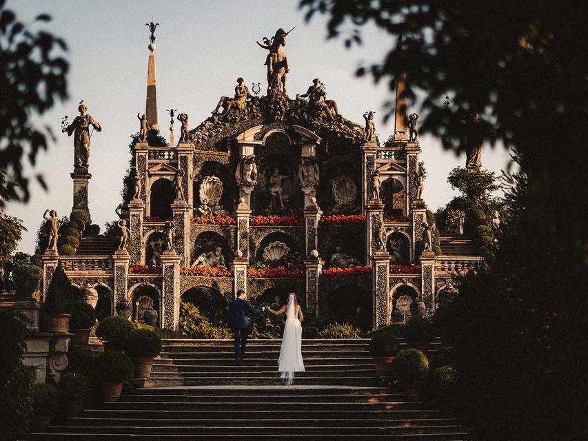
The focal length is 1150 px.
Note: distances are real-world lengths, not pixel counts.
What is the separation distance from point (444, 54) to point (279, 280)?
3355 centimetres

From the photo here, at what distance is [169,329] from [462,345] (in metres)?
19.5

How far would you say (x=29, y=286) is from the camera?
2489 centimetres

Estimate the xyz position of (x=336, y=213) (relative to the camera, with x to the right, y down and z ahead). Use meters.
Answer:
(1.66, -0.26, 45.55)

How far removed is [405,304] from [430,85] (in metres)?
32.0

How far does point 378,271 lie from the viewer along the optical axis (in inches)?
1638

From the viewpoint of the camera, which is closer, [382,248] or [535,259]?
[535,259]

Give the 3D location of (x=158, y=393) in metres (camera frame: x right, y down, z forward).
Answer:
(-3.13, 4.00, 26.67)

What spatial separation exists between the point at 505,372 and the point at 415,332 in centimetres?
1168

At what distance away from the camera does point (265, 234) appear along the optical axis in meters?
44.6

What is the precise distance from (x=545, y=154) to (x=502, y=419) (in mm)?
9078

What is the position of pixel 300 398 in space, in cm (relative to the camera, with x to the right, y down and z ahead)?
(16, 403, 2607)

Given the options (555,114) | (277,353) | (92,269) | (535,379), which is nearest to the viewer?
(555,114)

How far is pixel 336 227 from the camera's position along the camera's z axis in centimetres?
4430

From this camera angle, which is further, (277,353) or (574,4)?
(277,353)

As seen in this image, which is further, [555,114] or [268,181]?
[268,181]

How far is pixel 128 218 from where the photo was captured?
43749 millimetres

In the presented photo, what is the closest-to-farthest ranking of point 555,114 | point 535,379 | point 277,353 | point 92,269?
point 555,114 < point 535,379 < point 277,353 < point 92,269

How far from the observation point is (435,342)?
33.9m

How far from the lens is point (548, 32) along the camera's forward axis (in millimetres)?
10008

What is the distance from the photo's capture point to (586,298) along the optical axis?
16686 mm

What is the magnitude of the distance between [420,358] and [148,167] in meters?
20.5

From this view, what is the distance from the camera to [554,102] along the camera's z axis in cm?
974
